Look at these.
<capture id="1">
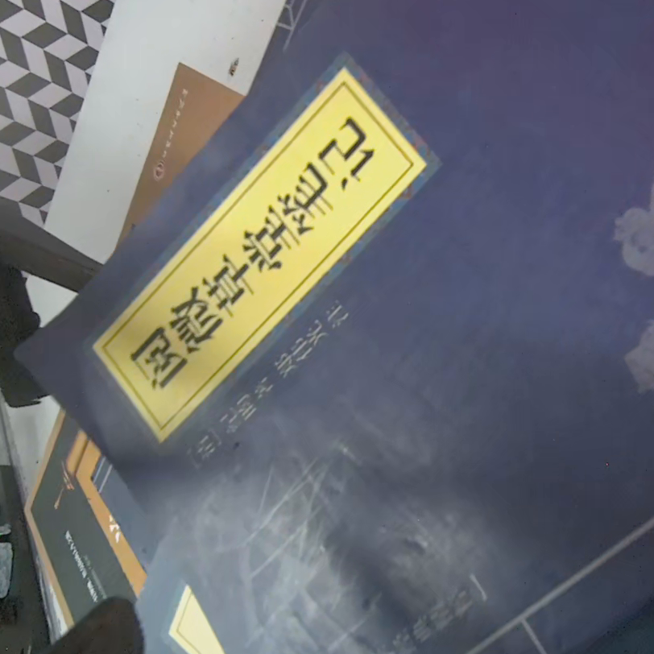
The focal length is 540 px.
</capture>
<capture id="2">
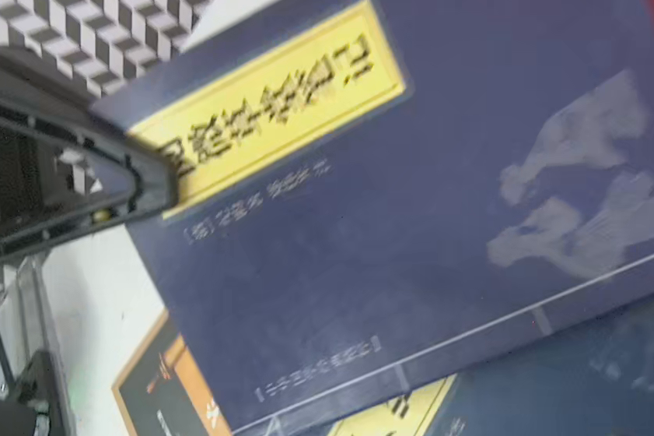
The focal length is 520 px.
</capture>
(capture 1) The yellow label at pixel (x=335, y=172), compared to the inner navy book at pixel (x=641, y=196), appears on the left side in the image.
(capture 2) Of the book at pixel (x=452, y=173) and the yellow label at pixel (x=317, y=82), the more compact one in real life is the yellow label.
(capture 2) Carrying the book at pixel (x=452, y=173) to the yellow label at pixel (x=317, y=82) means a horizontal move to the left in the frame.
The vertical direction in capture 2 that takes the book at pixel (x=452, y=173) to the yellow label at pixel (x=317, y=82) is up.
